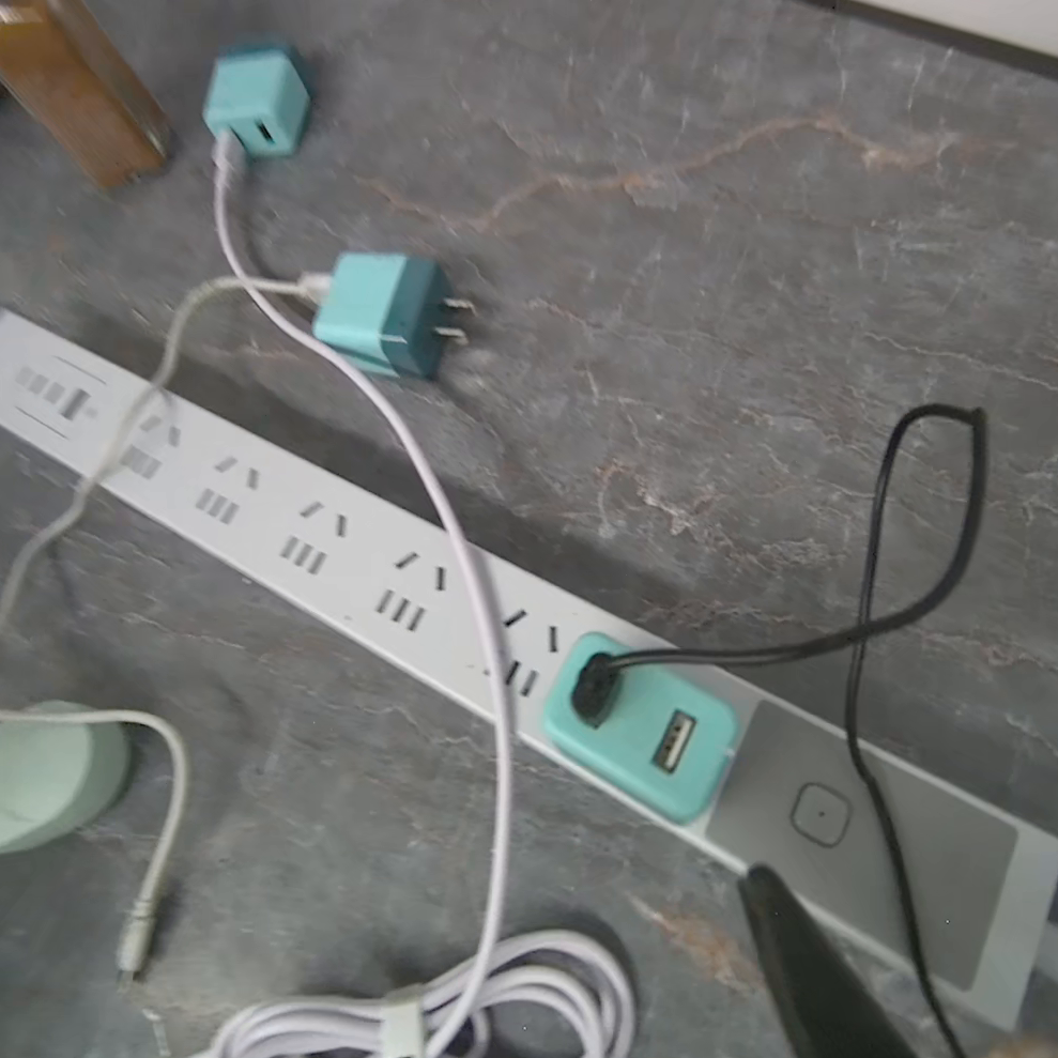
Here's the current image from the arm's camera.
A crop window is centered on the plugged-in charger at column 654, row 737. To re-center it on the plug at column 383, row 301, which way should it slide, right or left?
left
If a divider were set up midway between the plugged-in charger and the power strip, which compartment would the plugged-in charger end up in, from the camera's view: left or right?
right
To retreat from the power strip, should a gripper at the image's centre head right or left in the picture?
right
